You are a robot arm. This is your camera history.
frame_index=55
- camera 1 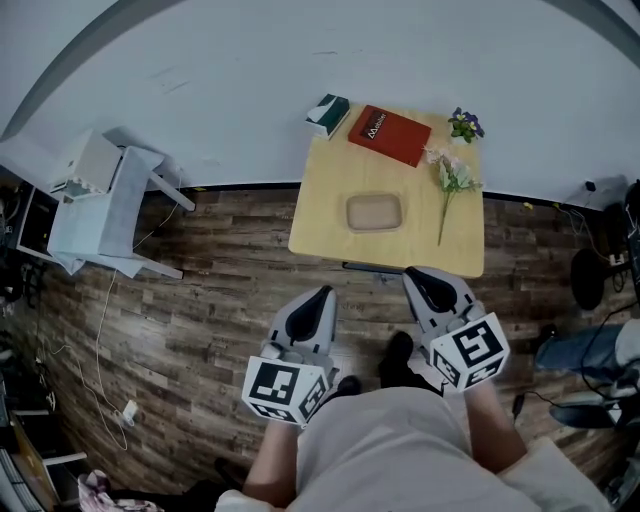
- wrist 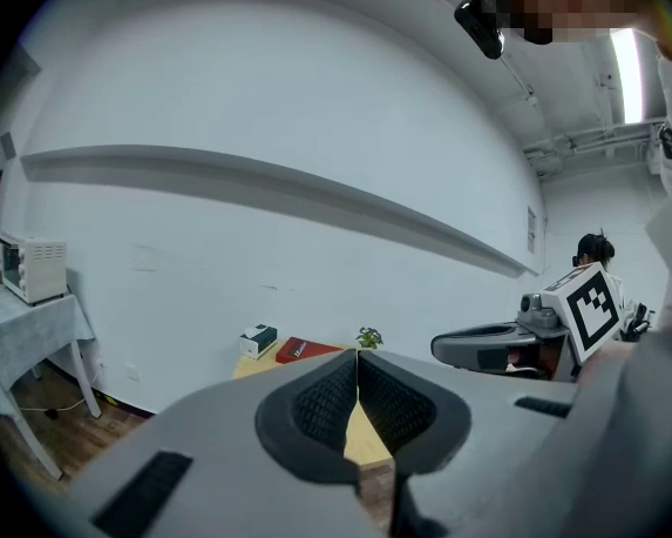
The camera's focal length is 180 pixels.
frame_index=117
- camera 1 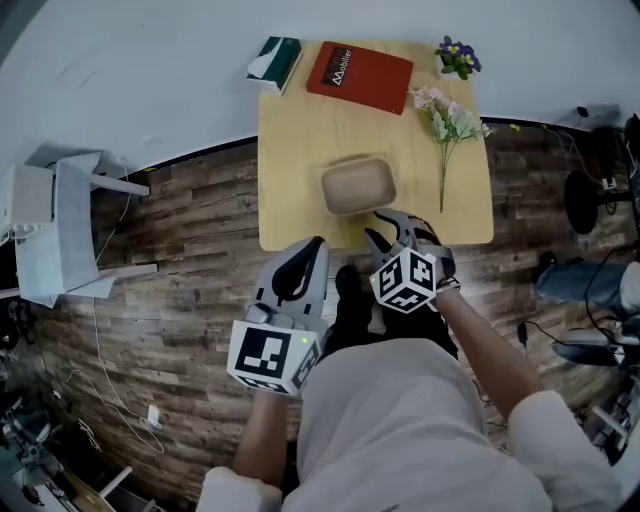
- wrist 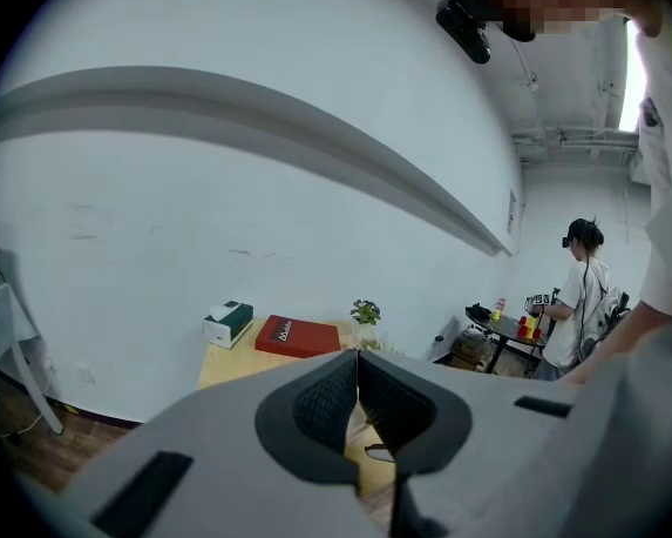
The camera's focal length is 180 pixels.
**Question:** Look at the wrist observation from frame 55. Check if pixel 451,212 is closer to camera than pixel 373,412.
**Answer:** Nope

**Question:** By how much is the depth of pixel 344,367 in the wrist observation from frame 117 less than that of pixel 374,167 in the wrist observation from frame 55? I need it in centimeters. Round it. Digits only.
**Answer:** 64

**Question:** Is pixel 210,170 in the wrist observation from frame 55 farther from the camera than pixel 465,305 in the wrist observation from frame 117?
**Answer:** Nope

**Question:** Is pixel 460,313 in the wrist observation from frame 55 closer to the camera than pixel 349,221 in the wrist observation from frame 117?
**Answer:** Nope

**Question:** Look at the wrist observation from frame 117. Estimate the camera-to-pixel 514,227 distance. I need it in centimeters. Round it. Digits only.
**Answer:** 175

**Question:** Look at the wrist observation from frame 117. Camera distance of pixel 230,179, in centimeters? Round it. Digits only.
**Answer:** 51

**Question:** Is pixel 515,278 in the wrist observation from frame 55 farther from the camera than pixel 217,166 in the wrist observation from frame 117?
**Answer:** Yep

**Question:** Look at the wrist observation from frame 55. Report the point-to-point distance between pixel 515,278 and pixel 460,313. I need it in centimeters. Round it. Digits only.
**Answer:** 125

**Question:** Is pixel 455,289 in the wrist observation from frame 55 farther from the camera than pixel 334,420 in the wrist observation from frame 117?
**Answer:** Yep

